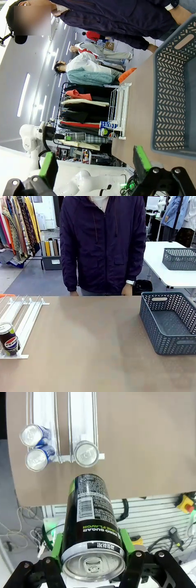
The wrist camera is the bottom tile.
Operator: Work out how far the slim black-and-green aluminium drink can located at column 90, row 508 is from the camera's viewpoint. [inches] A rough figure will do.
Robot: 6 in
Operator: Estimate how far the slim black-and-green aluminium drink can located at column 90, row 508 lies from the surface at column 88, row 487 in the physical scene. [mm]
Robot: 42 mm
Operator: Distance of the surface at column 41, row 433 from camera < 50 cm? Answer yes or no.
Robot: yes
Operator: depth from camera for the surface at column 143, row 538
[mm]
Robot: 781 mm
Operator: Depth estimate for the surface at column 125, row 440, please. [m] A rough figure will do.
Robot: 0.46 m
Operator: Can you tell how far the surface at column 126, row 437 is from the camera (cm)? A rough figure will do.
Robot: 46 cm
